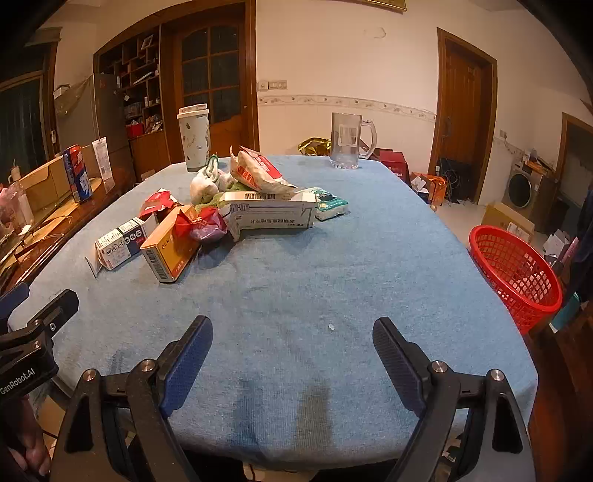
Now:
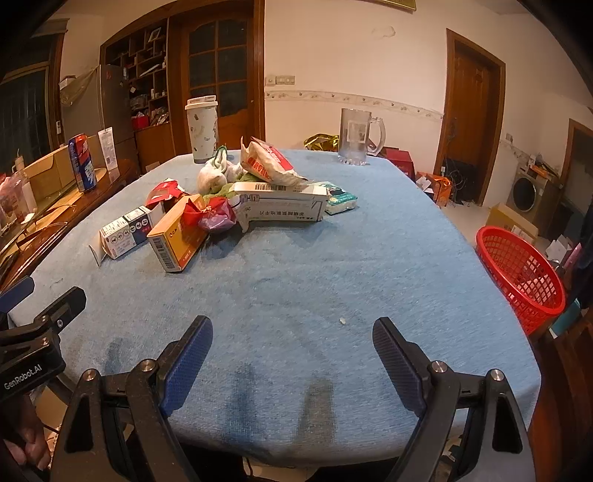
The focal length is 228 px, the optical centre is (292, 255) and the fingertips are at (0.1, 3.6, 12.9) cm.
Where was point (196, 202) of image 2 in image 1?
[188, 213]
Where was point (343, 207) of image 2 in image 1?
[333, 212]
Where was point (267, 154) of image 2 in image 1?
[255, 163]
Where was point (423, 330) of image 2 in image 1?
[413, 334]
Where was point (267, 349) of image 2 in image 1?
[257, 357]
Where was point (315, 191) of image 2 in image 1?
[304, 198]
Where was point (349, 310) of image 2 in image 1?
[338, 316]
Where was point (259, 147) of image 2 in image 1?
[248, 156]
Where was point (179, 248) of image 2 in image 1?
[172, 259]
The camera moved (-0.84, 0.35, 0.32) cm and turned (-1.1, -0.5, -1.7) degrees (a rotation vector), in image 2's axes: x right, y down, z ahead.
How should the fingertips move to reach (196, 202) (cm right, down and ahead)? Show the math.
In image 1: (188, 213)
Lens distortion: small
With the camera's turn undone = (188, 213) rotated by (1.1, 0.5, 1.7) degrees = (191, 206)
Parallax in x = 191 − 196 = -5 px, too small to triangulate
Depth ≈ 24.4 cm
Right of the camera ≈ -11.1 cm
Down from the camera ≈ -6.2 cm
From the fingertips = (right, down, depth) − fingertips = (-11.1, -6.2, 24.4) − (0.1, 3.6, 12.9) = (-11.2, -9.8, 11.5) cm
Between the fingers? no
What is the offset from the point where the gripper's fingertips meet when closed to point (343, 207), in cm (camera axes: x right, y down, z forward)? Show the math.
In image 1: (333, 212)
Lens distortion: small
With the camera's turn undone = (333, 212) rotated by (1.1, 0.5, 1.7) degrees = (337, 209)
Parallax in x = 337 − 343 = -6 px, too small to triangulate
Depth ≈ 31.8 cm
Right of the camera ≈ 7.3 cm
Down from the camera ≈ -7.0 cm
From the fingertips = (right, down, depth) − fingertips = (7.3, -7.0, 31.8) − (0.1, 3.6, 12.9) = (7.2, -10.6, 18.9) cm
Between the fingers? no
